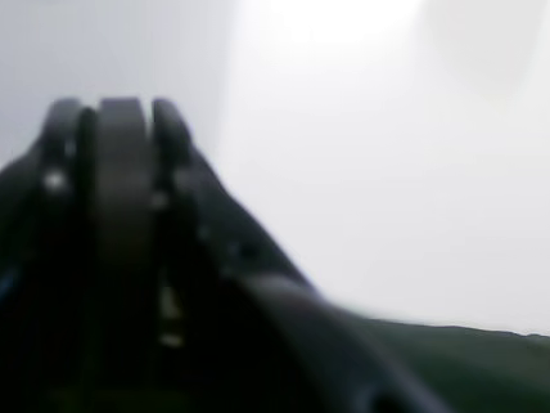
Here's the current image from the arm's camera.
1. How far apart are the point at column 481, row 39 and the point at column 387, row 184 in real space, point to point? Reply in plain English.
Best guess: 154 mm.
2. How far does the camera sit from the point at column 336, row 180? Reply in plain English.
Close to 454 mm.
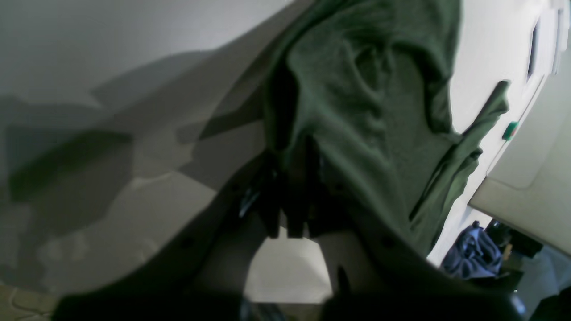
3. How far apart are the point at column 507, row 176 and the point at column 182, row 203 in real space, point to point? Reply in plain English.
Best guess: 920 mm.
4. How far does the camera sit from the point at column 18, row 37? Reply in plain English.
Close to 81 mm.
